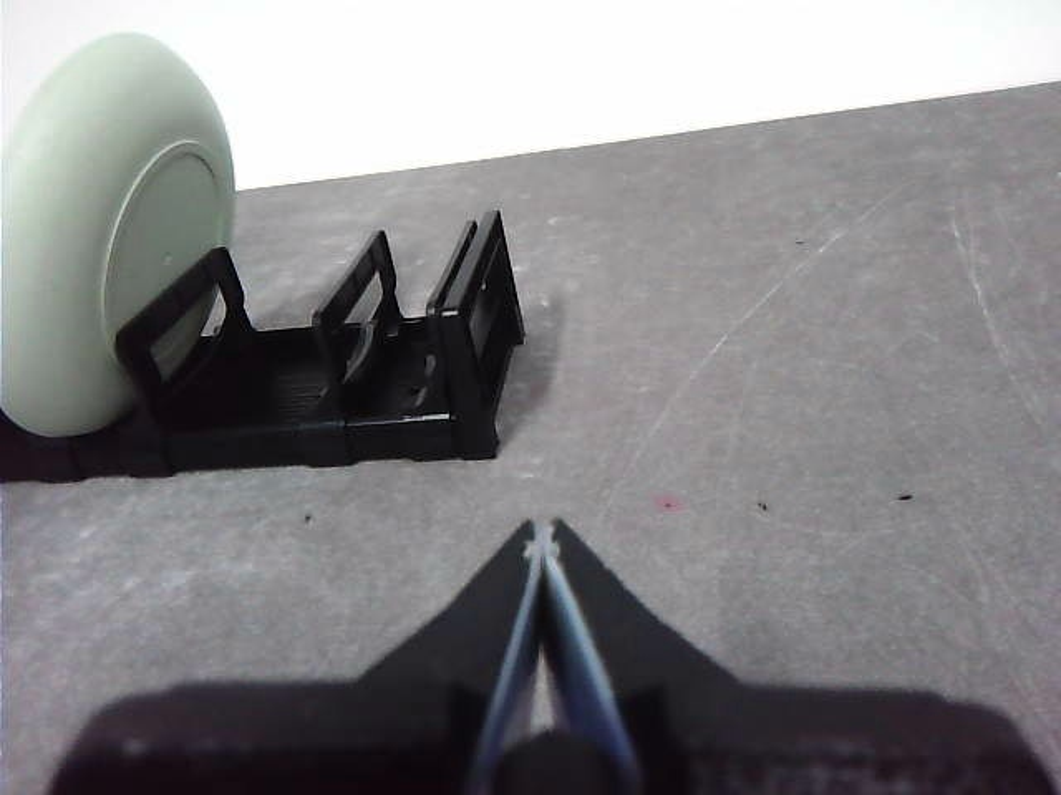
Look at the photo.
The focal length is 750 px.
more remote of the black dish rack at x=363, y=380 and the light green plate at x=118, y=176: The black dish rack.
